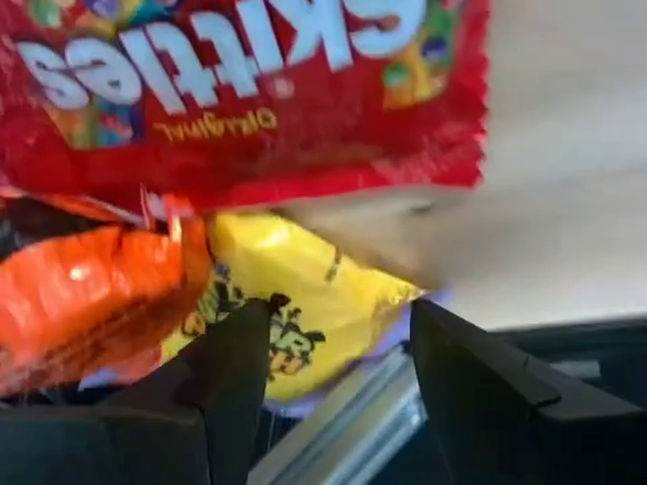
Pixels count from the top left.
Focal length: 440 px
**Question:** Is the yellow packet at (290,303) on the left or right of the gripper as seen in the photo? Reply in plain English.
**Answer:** The yellow packet at (290,303) is positioned to the gripper's left.

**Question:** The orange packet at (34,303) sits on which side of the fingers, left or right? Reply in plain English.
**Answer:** To reach the orange packet at (34,303), the hand has to go left.

